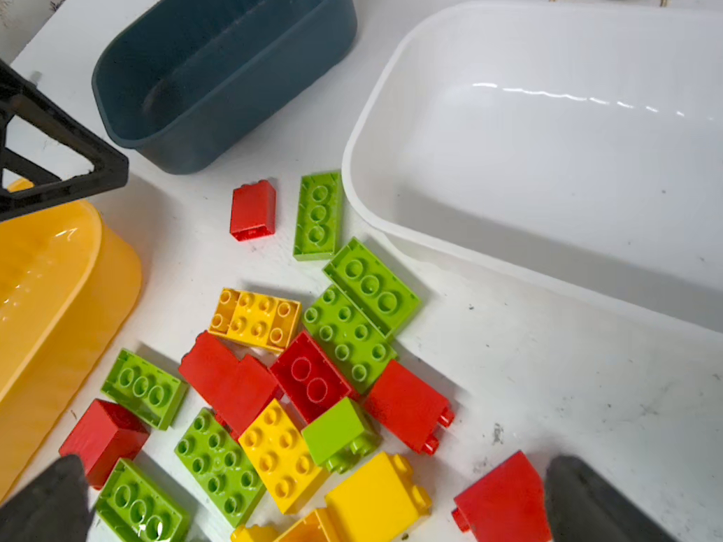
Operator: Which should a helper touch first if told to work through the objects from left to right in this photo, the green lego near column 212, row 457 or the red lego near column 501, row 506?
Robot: The green lego
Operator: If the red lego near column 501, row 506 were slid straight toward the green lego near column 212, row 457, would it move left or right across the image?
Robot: Left
